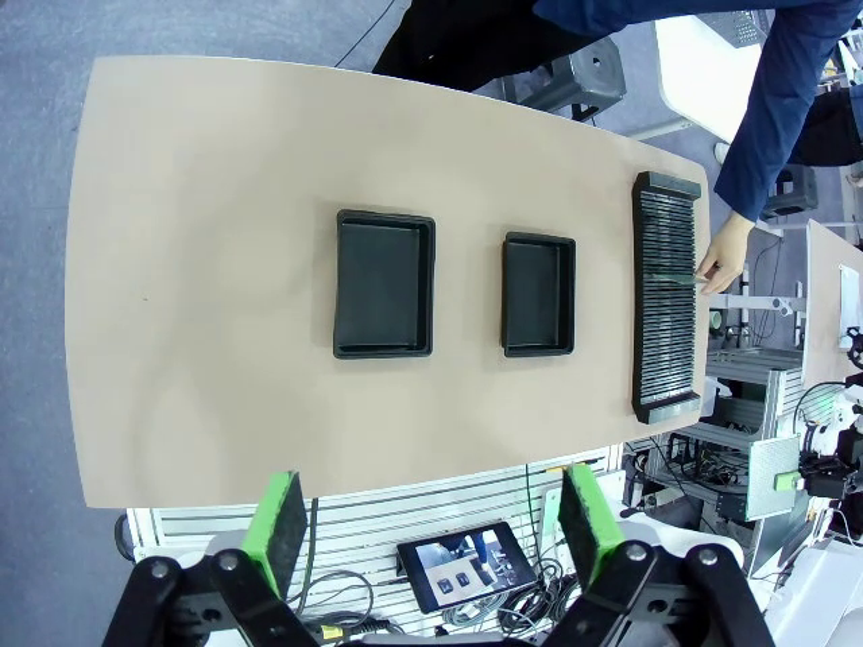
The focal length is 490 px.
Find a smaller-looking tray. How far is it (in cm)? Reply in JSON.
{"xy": [537, 322], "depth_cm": 77.3}
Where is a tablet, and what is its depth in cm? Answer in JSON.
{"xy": [453, 569], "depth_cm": 82.9}
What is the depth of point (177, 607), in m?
0.09
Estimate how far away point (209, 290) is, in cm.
56.1
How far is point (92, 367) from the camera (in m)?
0.50
